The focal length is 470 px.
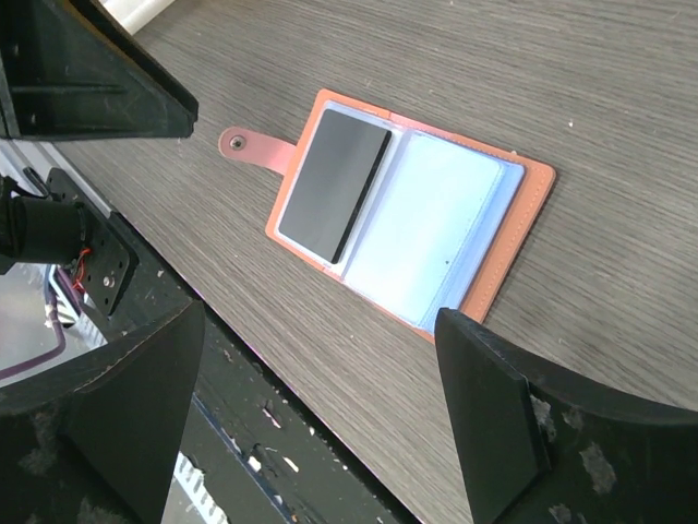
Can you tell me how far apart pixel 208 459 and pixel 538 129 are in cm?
31.1

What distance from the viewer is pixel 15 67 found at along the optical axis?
0.202 metres

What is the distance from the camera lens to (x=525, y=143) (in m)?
0.238

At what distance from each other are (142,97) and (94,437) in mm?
192

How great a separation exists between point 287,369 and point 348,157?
14.4cm

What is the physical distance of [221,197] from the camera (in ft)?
1.182

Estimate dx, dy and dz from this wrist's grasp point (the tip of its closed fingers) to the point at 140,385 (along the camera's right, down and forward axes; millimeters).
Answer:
(-34, 9, -50)

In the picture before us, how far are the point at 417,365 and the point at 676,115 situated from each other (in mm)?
166

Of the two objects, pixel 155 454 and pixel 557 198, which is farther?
pixel 557 198

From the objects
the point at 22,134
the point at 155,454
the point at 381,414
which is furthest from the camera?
the point at 381,414

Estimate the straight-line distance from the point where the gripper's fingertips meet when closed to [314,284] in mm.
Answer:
157

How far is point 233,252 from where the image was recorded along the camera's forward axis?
1.144 ft

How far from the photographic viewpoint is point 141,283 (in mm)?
412

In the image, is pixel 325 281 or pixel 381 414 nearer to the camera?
pixel 381 414

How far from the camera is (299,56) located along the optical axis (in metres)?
0.324

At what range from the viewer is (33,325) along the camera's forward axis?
1.729ft

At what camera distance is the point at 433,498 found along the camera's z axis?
0.254 m

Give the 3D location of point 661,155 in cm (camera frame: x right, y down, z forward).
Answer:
(13.3, -4.5, 20.6)

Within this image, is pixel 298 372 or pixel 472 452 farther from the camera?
pixel 298 372

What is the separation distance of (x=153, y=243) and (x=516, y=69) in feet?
1.040

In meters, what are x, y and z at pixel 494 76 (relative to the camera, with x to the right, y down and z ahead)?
(0.075, -0.096, 0.248)

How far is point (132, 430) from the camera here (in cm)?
9.5

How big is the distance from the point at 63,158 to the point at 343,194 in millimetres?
393

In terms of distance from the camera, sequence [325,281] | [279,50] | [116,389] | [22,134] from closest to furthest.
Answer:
[116,389] < [22,134] < [325,281] < [279,50]

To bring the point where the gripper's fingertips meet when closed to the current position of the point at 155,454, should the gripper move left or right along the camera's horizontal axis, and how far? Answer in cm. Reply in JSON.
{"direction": "left", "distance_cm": 3.5}

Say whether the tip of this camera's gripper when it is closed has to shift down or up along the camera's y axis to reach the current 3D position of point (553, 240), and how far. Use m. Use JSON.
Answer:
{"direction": "up", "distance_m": 0.027}

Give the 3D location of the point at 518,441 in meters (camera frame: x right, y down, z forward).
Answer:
(0.031, 0.033, 0.088)
